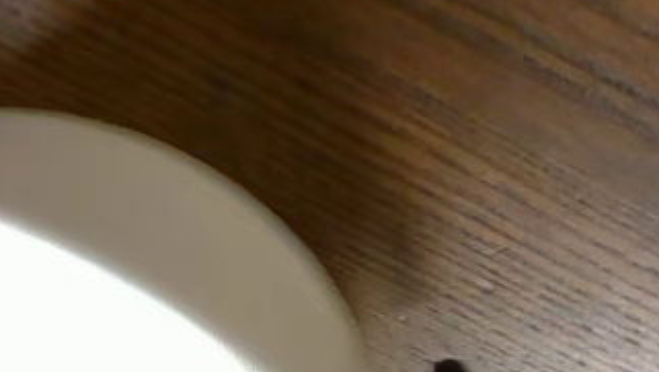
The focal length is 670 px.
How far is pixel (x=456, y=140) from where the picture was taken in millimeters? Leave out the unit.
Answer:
97
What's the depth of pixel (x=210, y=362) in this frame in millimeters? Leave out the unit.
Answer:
109
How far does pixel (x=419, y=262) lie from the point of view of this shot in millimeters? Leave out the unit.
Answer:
105
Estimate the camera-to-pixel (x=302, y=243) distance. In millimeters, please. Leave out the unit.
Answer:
106
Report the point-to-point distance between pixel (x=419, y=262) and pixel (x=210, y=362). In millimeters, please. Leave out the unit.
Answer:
37
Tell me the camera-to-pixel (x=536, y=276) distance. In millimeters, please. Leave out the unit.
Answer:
104
